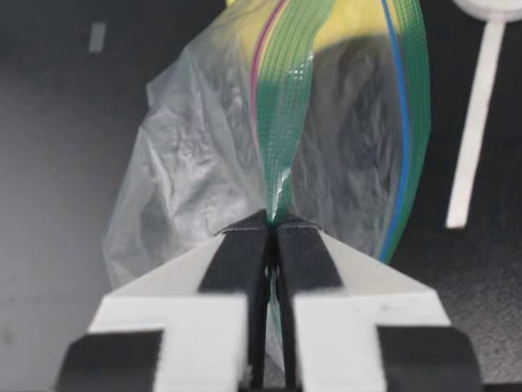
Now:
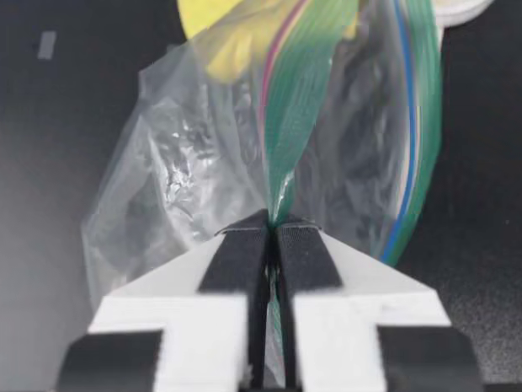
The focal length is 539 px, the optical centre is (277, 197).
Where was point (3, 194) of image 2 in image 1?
[58, 188]
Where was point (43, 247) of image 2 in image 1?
[96, 241]
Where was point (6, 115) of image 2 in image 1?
[59, 110]
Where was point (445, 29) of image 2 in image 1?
[505, 26]
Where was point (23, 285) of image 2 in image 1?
[78, 276]
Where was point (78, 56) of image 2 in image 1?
[127, 50]
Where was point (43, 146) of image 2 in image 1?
[94, 141]
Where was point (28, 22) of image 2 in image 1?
[78, 15]
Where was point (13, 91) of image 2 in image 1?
[65, 86]
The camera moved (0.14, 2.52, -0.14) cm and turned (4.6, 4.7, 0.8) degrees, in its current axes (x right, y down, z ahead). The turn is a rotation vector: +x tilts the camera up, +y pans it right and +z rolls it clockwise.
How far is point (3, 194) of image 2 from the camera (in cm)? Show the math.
Same point in image 1: (58, 188)
Lens distortion: small
Without the rotation = (58, 188) rotated by (-4.6, -4.7, -0.8) degrees = (4, 235)
Shift in y = 235 − 194 = 41 px
Pixels from centre = 235 − 197 = 38 px
Depth = (focal length × move down − pixels from centre × move ahead) ÷ shift = (539 × 2.52 − 38 × (-0.14)) ÷ 41 = (1358.28 − (-5.32)) ÷ 41 = 1363.6 ÷ 41 = 33.3 cm
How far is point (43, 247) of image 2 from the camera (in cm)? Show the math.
Same point in image 1: (96, 241)
Lens distortion: small
Without the rotation = (96, 241) rotated by (-4.6, -4.7, -0.8) degrees = (44, 290)
Shift in y = 290 − 247 = 43 px
Pixels from centre = 290 − 197 = 93 px
Depth = (focal length × move down − pixels from centre × move ahead) ÷ shift = (539 × 2.52 − 93 × (-0.14)) ÷ 43 = (1358.28 − (-13.02)) ÷ 43 = 1371.3 ÷ 43 = 31.9 cm
